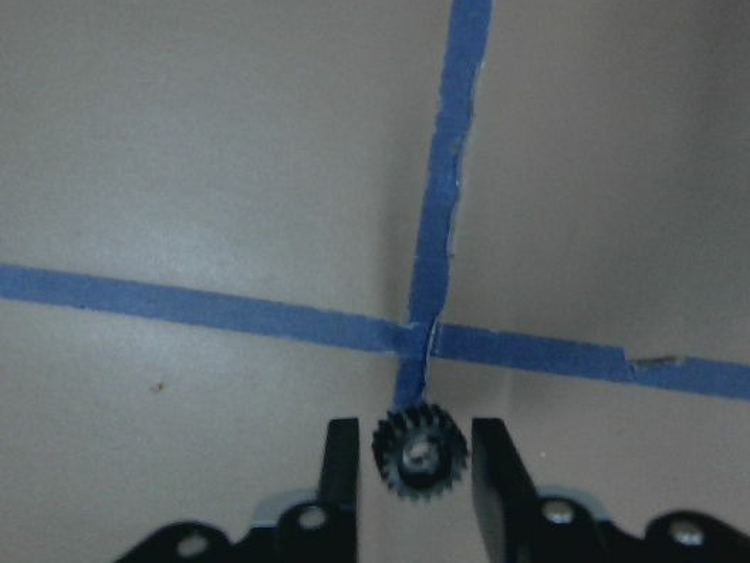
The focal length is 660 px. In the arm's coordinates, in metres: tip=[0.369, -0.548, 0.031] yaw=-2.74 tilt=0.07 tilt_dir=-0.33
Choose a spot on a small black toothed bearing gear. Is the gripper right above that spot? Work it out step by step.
Small black toothed bearing gear: pixel (421, 454)
Going straight down, the gripper lands at: (415, 458)
Offset right in the image ≈ 0.001 m
Offset up in the image ≈ 0.001 m
Image right, in the arm's axes = (cos(yaw), sin(yaw)) = (cos(-2.74), sin(-2.74)) = (-0.920, -0.391)
Image up, in the arm's axes = (-sin(yaw), cos(yaw)) = (0.391, -0.920)
Move = offset right * image right + offset up * image up = 0.001 * (-0.920, -0.391) + 0.001 * (0.391, -0.920) = (-0.001, -0.001) m
New position = tip + move = (0.369, -0.548) + (-0.001, -0.001) = (0.368, -0.549) m
Length of the move = sqrt((-0.001)^2 + (-0.001)^2) = 0.001 m
Lined up (within 0.02 m)? 0.001 < 0.02, so yes
